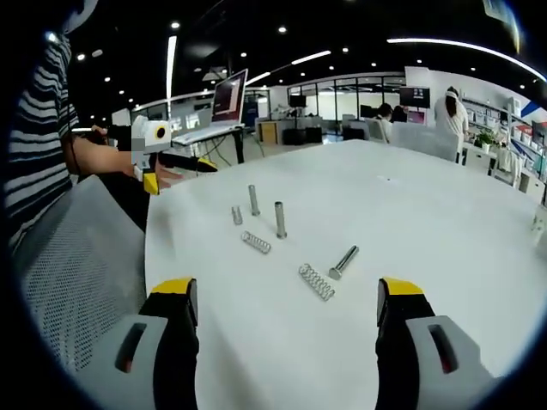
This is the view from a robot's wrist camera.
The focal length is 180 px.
distance from camera to the surface at 322,94	4.83 metres
the surface at 409,232 depth value	0.24 metres
estimated depth of the surface at 383,174	0.48 metres
the surface at 373,64 depth (from camera)	3.50 metres
the surface at 322,234 distance to camera	0.27 metres
the surface at 323,133 vs the surface at 203,334 depth delta	4.97 metres
